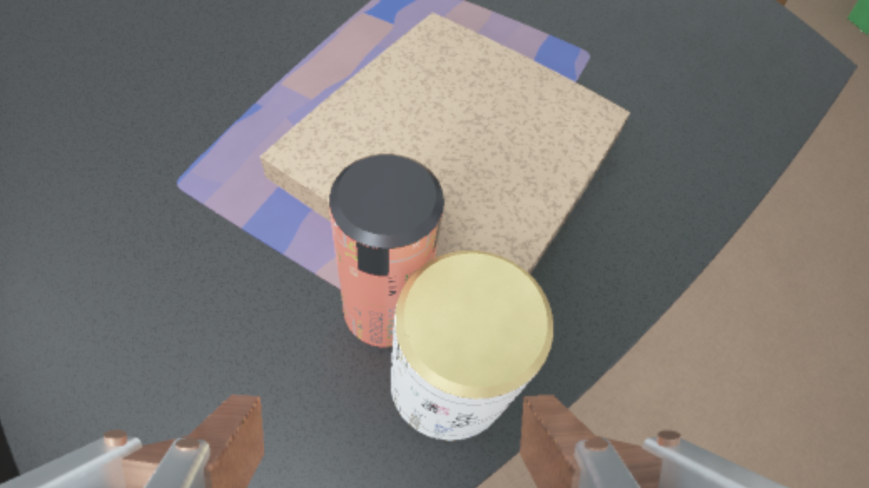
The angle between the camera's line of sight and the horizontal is 59 degrees.
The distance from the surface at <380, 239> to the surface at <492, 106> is 0.23 meters.
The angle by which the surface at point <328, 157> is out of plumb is 90 degrees.
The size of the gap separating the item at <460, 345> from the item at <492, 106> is 0.01 meters.
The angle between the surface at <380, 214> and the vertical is 90 degrees.
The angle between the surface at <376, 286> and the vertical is 0 degrees.
